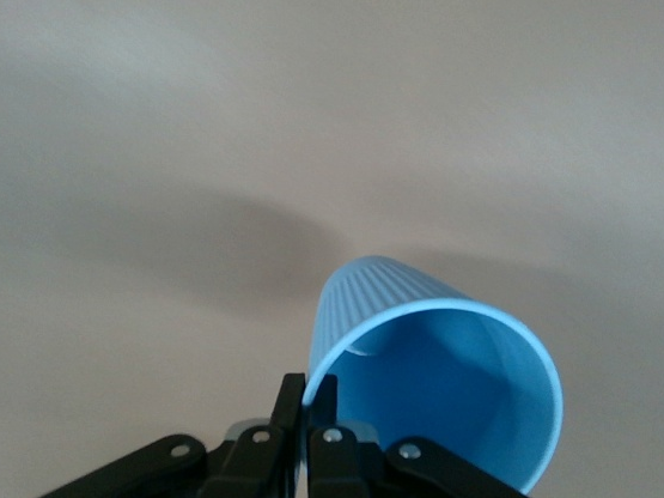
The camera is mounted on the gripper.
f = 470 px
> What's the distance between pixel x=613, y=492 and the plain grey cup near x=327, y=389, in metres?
No plain grey cup in view.
